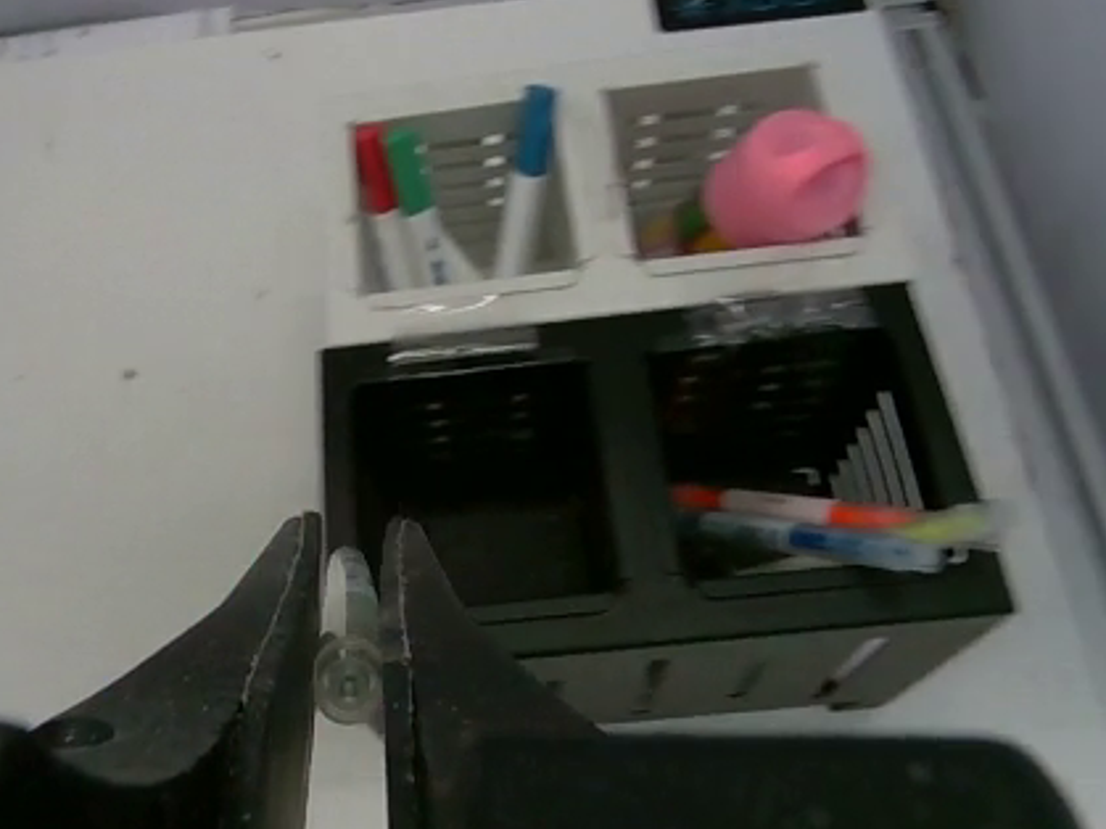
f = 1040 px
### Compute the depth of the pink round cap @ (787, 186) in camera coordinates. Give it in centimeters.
About 31.4 cm from the camera.

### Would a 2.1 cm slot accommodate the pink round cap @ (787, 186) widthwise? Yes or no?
No

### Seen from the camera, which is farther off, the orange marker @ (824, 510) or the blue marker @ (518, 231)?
The blue marker lies farther out.

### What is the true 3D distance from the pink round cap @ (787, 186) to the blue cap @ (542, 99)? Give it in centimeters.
Roughly 9.1 cm.

